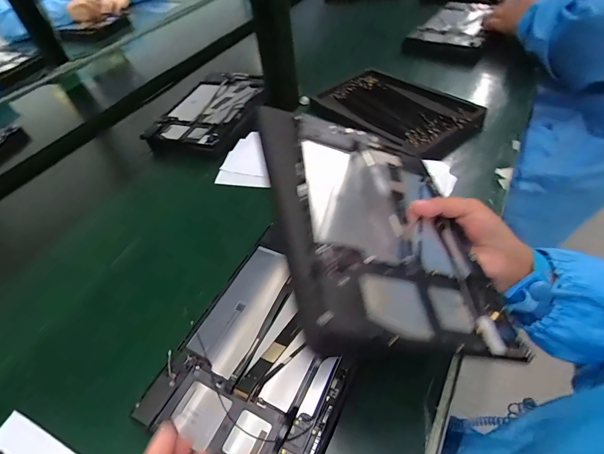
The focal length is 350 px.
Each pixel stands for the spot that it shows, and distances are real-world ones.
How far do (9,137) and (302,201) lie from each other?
0.700 m

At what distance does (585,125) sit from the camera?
637 mm

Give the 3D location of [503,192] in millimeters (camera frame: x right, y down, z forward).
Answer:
(254, -44, 434)

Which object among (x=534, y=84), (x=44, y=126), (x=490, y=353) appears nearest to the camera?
(x=490, y=353)

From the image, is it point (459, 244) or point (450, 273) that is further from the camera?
point (459, 244)

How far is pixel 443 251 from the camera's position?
0.274 meters

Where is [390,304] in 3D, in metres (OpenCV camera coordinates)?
(0.055, 0.048, 0.214)

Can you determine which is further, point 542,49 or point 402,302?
point 542,49

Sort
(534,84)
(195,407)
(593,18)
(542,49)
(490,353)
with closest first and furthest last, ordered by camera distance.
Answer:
(490,353), (195,407), (593,18), (542,49), (534,84)

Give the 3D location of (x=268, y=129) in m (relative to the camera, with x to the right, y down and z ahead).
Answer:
(-0.031, -0.089, 0.315)

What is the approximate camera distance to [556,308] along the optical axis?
11.59 inches

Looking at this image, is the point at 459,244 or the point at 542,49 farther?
the point at 542,49

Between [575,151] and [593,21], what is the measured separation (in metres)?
0.237

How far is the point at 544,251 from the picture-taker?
1.002ft

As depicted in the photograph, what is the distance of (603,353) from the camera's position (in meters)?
0.286

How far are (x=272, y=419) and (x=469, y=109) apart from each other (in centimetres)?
50.5

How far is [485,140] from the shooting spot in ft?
1.659

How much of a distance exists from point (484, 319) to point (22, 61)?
3.684 feet

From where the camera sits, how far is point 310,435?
0.264 metres

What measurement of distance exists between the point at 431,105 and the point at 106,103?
1308 millimetres

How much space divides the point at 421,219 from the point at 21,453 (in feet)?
1.272

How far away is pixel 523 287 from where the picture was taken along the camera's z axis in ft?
0.952

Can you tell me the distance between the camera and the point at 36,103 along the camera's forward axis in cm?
87.8
